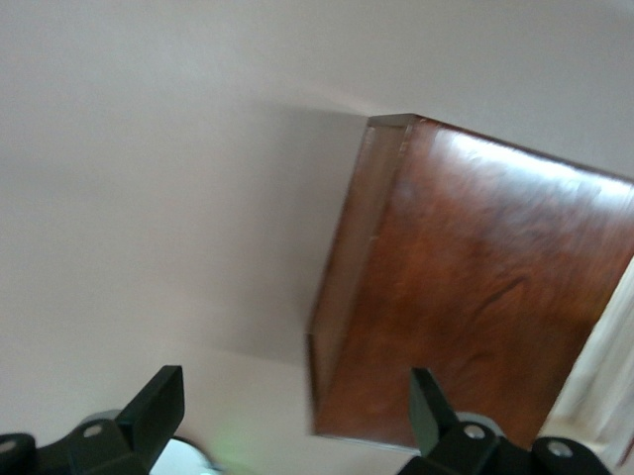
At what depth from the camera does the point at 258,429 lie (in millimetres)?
672

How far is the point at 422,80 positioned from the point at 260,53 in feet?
0.720

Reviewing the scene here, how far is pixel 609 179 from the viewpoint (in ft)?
1.152

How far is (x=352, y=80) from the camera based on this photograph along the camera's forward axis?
512mm

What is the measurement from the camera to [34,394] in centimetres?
62.6

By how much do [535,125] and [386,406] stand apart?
1.432ft

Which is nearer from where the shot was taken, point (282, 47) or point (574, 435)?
point (282, 47)

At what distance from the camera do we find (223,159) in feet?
1.750

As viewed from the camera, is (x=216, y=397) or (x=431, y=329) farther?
(x=216, y=397)

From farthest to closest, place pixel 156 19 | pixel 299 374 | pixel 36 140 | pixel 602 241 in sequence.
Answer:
pixel 299 374, pixel 36 140, pixel 156 19, pixel 602 241

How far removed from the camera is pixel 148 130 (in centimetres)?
51.7

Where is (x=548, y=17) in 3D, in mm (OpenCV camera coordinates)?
(302, -297, 503)

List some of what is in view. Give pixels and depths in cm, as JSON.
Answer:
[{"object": "box", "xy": [475, 297], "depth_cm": 37.8}]

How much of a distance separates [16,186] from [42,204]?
3.9cm

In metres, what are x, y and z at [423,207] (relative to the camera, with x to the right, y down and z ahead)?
(0.094, -0.031, 0.349)

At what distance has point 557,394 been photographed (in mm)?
419

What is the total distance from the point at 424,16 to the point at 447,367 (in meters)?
0.435

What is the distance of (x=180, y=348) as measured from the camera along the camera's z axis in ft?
2.022
